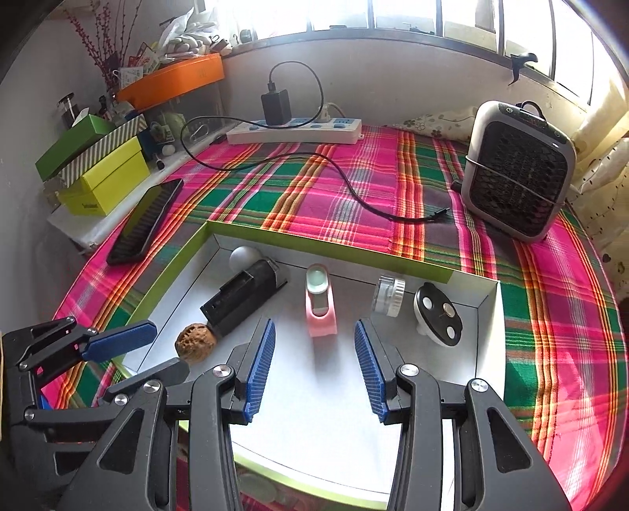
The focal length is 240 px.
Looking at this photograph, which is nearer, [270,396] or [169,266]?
[270,396]

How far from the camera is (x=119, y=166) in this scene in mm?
322

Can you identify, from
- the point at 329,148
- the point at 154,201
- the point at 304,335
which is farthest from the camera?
the point at 329,148

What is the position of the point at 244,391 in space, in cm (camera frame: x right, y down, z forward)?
(-2.3, 4.3, 7.1)

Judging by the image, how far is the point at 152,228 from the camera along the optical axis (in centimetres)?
24.7

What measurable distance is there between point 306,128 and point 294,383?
37.5 centimetres

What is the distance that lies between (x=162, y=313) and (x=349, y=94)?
0.51 m

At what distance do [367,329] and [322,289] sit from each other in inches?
2.03

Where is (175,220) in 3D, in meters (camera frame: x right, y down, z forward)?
(-0.172, -0.054, 0.267)

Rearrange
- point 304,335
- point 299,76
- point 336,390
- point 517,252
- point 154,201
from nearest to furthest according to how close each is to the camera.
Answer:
point 336,390
point 304,335
point 517,252
point 154,201
point 299,76

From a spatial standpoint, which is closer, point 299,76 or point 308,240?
point 308,240

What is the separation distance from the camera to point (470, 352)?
132 millimetres

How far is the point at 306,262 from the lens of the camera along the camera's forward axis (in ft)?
0.61

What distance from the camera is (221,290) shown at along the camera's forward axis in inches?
6.42

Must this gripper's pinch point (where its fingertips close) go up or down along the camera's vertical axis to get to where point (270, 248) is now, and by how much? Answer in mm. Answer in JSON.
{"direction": "up", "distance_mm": 49}

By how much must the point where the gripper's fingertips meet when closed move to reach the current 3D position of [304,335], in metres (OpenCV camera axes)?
(-0.007, 0.012, 0.029)

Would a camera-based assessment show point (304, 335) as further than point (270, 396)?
Yes

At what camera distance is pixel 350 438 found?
11.1cm

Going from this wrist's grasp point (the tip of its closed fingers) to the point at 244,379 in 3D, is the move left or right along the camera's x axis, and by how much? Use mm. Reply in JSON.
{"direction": "left", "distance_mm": 25}

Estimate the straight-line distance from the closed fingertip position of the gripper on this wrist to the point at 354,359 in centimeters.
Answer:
3.8

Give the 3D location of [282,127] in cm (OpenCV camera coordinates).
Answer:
(-5.1, -23.6, 37.1)

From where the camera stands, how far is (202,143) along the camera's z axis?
46.7cm

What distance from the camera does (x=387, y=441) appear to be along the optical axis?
0.351 feet

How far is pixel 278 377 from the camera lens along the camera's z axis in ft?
0.46

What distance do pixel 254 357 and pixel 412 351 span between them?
105mm

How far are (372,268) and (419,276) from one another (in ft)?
0.11

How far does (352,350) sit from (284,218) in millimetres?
147
